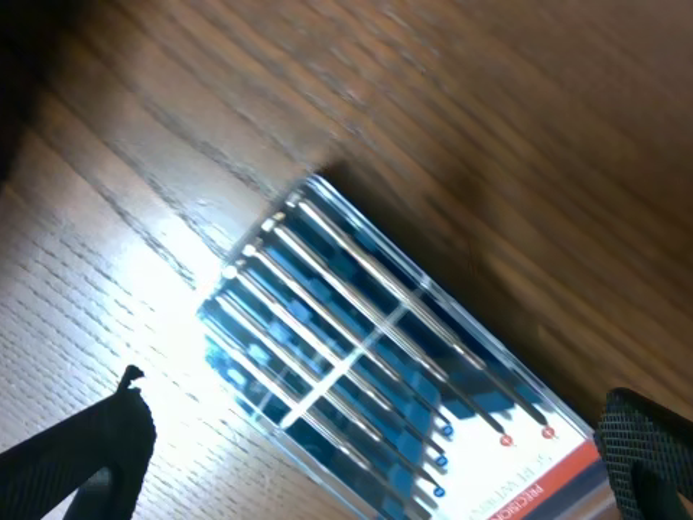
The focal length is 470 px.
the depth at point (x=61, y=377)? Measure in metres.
0.171 metres.
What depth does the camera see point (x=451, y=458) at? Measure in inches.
6.1 inches.
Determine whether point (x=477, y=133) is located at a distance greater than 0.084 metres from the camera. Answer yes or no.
Yes.
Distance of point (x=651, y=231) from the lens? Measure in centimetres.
13.1 centimetres.
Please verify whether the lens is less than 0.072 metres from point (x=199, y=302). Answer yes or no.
No.
